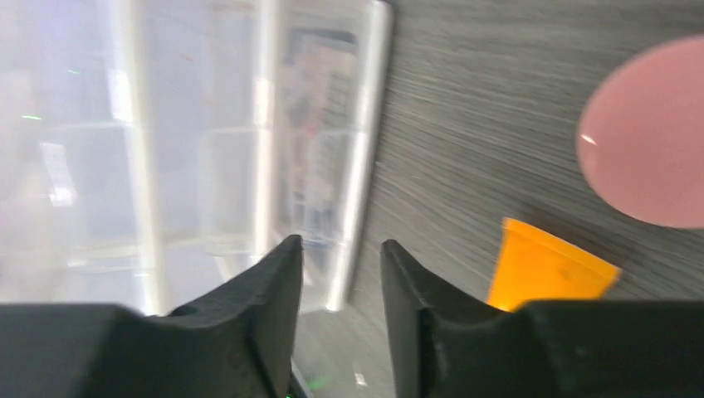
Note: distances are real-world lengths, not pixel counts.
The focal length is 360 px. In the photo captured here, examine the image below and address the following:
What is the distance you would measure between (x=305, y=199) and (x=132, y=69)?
128 mm

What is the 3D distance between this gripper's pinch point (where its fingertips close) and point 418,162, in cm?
9.2

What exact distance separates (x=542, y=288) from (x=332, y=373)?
0.256 metres

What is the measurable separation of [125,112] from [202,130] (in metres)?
0.036

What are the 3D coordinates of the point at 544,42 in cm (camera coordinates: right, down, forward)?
(8.2, -6.7, 14.8)

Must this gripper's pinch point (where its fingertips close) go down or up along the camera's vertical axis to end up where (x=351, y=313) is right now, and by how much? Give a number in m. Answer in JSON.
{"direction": "down", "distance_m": 0.075}

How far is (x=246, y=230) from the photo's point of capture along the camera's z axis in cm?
22.7

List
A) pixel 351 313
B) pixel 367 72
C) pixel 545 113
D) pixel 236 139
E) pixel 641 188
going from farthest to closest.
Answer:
1. pixel 351 313
2. pixel 367 72
3. pixel 236 139
4. pixel 545 113
5. pixel 641 188

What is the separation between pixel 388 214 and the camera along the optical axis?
0.246 meters

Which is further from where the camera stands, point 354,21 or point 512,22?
point 354,21

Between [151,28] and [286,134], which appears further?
[286,134]

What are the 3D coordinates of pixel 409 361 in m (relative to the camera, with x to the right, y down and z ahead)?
(0.014, 0.036, 0.081)

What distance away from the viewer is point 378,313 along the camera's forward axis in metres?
0.272

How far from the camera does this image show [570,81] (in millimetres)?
141

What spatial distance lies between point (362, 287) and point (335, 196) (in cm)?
7.7

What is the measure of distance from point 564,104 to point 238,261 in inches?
7.70

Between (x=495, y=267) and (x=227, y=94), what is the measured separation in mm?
168

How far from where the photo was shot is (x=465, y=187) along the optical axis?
190 millimetres

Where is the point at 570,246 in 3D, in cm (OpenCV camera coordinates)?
(8.8, 1.7, 14.0)

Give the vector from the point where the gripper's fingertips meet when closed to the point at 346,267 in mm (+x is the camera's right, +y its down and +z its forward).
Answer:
(2, 34, 141)

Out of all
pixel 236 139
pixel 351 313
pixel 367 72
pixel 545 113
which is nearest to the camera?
pixel 545 113

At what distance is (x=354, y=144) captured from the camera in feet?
0.816

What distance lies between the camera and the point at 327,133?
24.2cm

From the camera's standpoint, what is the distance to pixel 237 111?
201mm

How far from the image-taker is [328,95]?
0.231 meters

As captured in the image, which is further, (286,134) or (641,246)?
(286,134)

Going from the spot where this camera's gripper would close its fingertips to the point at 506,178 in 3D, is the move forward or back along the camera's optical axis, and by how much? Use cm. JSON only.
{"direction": "forward", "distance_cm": 2.0}
